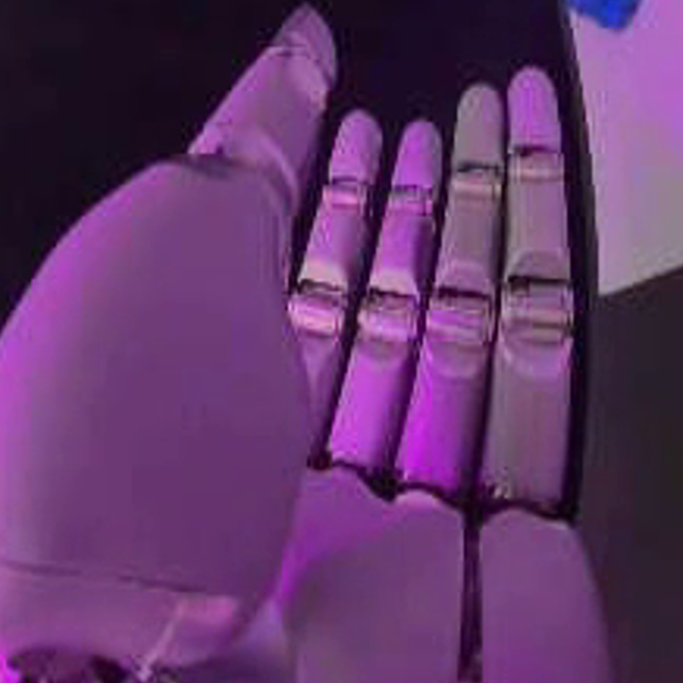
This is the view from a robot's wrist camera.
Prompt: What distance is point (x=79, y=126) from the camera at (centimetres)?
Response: 64.3 centimetres.

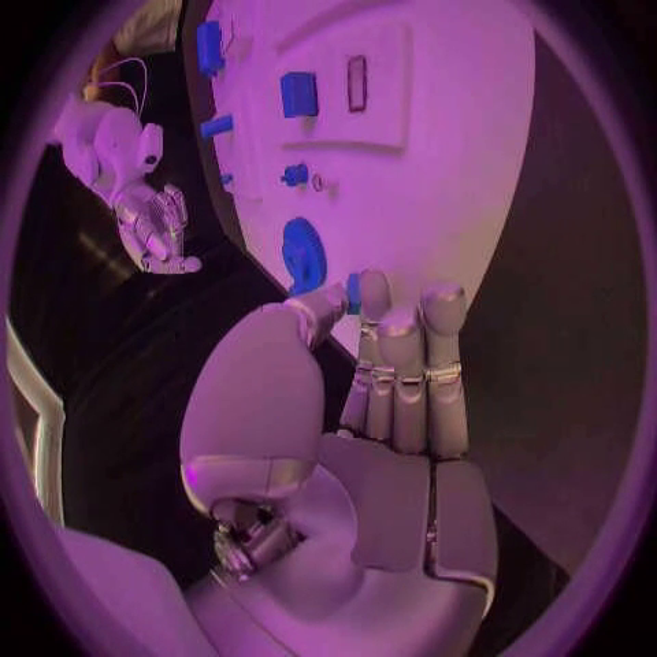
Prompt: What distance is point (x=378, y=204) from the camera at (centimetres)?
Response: 9.3 centimetres.

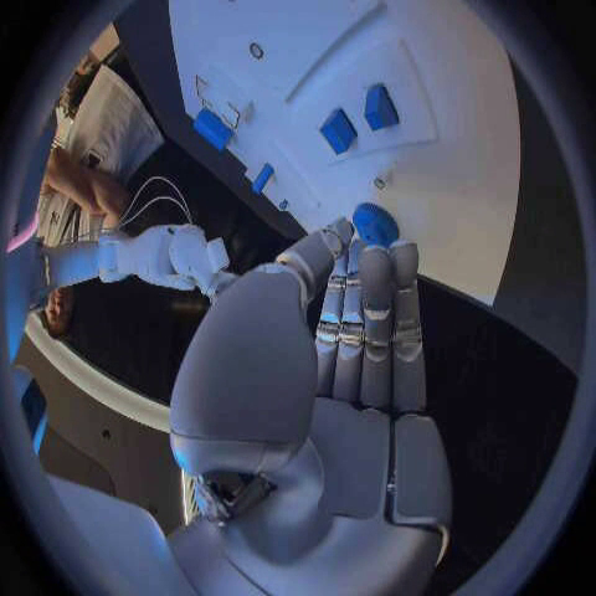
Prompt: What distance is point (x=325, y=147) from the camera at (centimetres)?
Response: 12.8 centimetres.

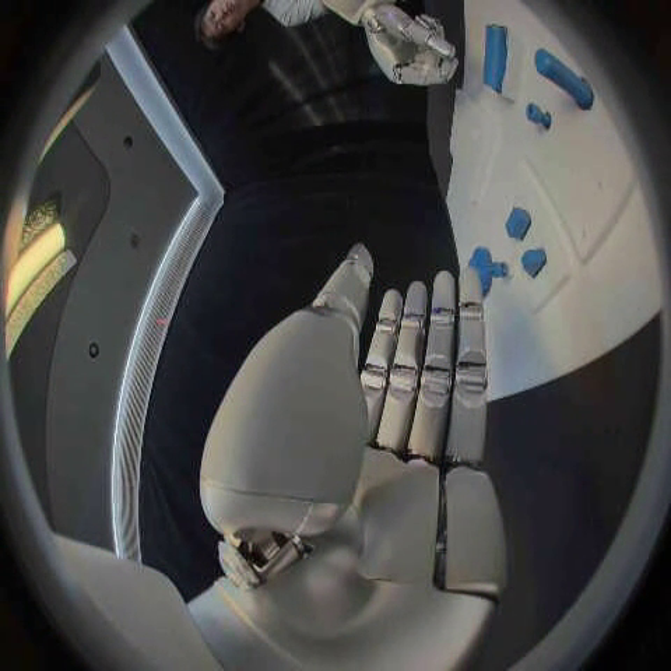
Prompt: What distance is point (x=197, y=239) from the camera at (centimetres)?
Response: 117.5 centimetres.

